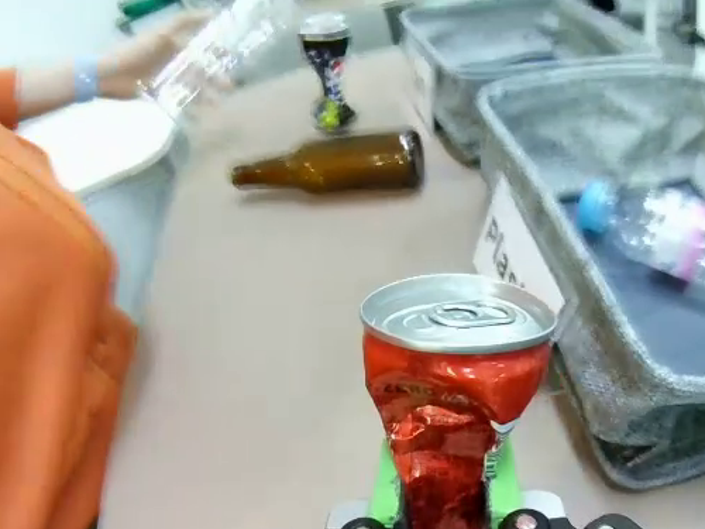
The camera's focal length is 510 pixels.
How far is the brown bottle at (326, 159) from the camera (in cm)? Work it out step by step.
Physical size ~ 5.0 cm
Endpoints: (326, 139), (328, 192)
Apparent size = sqrt((328 - 326)**2 + (192 - 139)**2) = 53 px
Depth = focal length * physical size / apparent size = 510 * 5.0 / 53 = 48.1 cm
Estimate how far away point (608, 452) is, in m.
0.249
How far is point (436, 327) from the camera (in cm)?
12.3
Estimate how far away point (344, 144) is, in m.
0.448
